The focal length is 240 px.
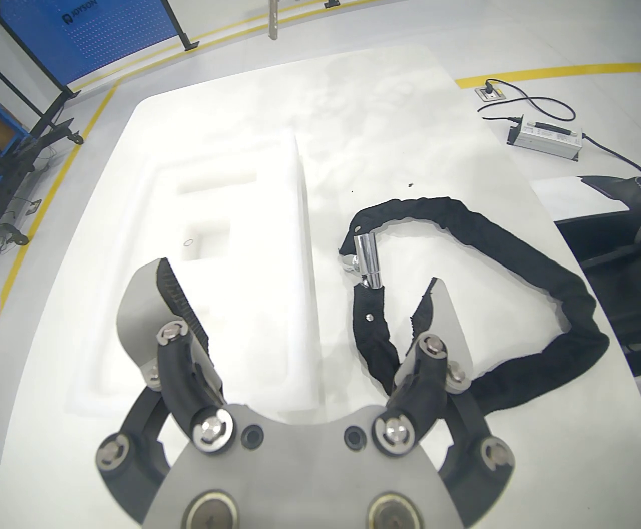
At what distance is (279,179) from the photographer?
26.3 cm

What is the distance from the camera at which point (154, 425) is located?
78mm

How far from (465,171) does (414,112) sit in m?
0.131

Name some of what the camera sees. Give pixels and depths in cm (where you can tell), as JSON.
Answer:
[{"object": "black chain", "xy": [578, 306]}, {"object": "white foam tray", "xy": [300, 226], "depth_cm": 23.3}, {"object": "lock", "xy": [367, 261], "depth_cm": 20.7}]

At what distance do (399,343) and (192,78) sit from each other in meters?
2.579

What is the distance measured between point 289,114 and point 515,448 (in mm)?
473

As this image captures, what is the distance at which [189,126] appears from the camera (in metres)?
0.409

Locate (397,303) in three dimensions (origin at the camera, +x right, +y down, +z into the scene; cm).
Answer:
(8.3, 3.1, 21.8)

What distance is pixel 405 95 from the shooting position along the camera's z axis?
359mm

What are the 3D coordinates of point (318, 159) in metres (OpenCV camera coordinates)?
(0.016, -0.149, 0.323)

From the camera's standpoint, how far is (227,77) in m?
0.472

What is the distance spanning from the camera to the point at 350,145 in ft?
1.070

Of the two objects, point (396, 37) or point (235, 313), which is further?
point (396, 37)

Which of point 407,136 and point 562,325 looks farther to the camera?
point 407,136

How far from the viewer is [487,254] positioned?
8.73 inches

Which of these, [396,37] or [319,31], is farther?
[319,31]

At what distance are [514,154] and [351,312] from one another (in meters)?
1.257

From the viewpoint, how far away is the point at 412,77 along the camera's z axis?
1.240 ft
